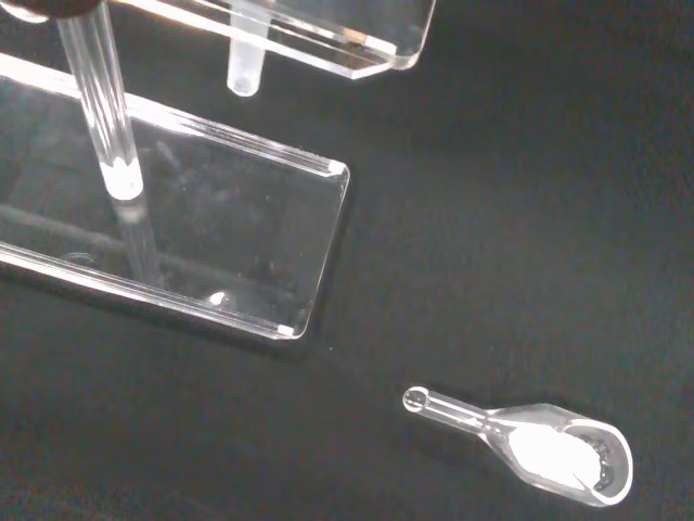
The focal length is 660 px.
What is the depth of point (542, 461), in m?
0.297
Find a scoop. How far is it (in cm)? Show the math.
Location: (538, 448)
Edges: (402, 396), (633, 477)
Size in pixels = √((633 − 402)² + (477 − 396)²) = 245 px
True size ≈ 10.9 cm
Depth = focal length × true size ÷ size in pixels = 660 × 10.9 ÷ 245 = 29.4 cm
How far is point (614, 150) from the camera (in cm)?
37.6
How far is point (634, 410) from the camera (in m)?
0.320
